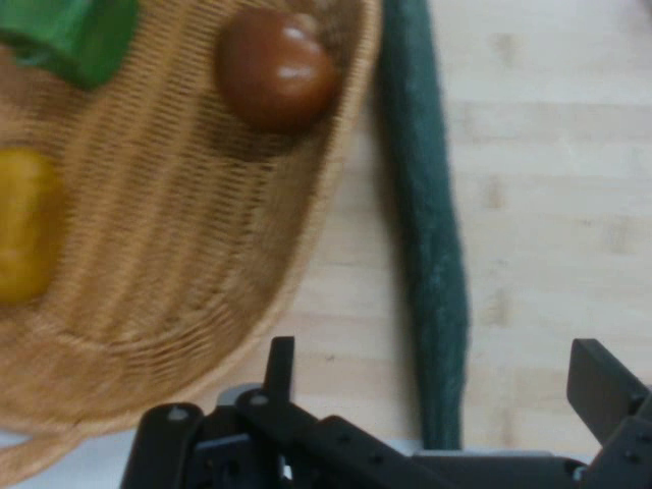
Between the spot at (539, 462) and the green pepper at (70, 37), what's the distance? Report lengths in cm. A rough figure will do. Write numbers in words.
Thirty-four centimetres.

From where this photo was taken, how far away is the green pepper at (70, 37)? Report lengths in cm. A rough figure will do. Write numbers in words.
Thirty-five centimetres.

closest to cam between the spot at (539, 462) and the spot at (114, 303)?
The spot at (539, 462).

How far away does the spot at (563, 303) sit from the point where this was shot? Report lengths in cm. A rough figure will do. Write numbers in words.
Thirty-seven centimetres.

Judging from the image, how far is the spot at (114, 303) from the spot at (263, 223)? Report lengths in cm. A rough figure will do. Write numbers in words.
Ten centimetres.

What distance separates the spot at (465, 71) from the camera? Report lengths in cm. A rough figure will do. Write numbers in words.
Forty centimetres.

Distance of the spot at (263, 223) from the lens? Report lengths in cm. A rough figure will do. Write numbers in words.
Thirty-eight centimetres.

